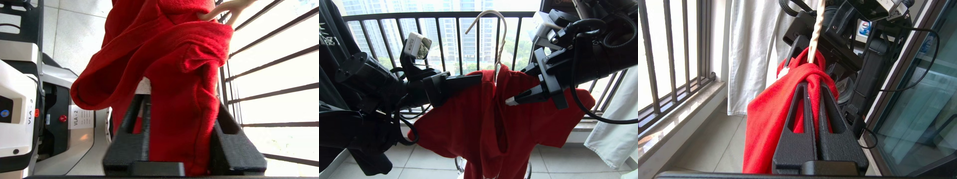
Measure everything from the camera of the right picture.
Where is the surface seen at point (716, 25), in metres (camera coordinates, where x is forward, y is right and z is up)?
(1.156, -0.591, 0.474)

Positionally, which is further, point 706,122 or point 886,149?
point 886,149

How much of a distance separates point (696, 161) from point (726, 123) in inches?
14.57

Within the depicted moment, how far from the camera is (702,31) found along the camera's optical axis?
3.637 ft

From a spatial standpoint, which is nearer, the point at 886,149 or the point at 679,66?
the point at 679,66

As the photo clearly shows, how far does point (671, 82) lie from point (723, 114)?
1.771ft

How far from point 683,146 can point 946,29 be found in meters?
2.028

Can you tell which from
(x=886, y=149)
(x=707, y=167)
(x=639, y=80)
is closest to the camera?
(x=639, y=80)

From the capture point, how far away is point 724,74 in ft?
4.441

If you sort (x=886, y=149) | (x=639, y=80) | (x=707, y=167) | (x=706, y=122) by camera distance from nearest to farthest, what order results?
(x=639, y=80) < (x=707, y=167) < (x=706, y=122) < (x=886, y=149)

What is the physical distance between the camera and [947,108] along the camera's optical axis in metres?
1.106

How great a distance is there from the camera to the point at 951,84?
3.681 feet

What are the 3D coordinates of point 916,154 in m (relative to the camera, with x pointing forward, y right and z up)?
(1.243, 0.932, -0.501)

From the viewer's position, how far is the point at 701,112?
1.106 m

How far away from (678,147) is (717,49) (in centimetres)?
71.4

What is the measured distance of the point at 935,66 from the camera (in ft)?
4.094

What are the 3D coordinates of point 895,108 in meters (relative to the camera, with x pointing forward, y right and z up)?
(1.571, 0.960, -0.180)

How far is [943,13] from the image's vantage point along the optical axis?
3.822 feet

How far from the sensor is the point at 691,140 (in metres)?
1.057

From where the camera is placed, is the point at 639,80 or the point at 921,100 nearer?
the point at 639,80

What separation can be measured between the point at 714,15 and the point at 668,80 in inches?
21.32

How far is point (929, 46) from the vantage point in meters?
1.307

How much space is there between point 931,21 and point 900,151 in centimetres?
107.3
